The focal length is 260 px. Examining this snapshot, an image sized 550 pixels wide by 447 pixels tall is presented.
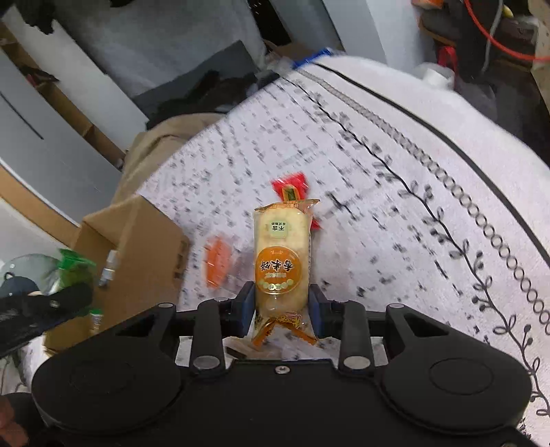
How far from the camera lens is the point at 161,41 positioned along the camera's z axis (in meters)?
1.28

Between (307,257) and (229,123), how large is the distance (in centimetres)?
34.3

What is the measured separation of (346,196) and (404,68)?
0.73 metres

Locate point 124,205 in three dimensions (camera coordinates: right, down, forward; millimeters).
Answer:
(-184, -24, 259)

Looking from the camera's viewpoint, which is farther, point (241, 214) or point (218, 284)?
point (241, 214)

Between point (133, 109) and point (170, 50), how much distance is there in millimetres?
491

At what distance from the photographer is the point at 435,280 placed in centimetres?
16.0

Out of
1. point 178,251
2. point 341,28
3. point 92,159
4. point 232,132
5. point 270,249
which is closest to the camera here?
point 270,249

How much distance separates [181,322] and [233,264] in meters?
0.17

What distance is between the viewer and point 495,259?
0.14 meters

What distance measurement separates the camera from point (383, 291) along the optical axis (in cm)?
17.2

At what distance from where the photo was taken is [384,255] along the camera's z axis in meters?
0.19

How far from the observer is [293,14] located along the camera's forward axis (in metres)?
1.02

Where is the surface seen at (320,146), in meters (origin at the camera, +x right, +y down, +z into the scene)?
(0.044, -0.091, 0.284)

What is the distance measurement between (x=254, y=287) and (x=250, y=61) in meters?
1.90

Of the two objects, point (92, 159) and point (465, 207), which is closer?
point (465, 207)

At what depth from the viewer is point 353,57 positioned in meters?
0.36

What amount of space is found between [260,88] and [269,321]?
4.435ft

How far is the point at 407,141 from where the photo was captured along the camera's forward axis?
0.730ft

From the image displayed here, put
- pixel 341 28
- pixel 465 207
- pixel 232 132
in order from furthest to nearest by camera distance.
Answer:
1. pixel 341 28
2. pixel 232 132
3. pixel 465 207

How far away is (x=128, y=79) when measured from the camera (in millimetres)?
1369

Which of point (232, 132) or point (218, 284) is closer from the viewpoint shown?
point (218, 284)

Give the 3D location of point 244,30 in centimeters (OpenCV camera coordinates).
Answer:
(-26.8, -141.1, 144.1)
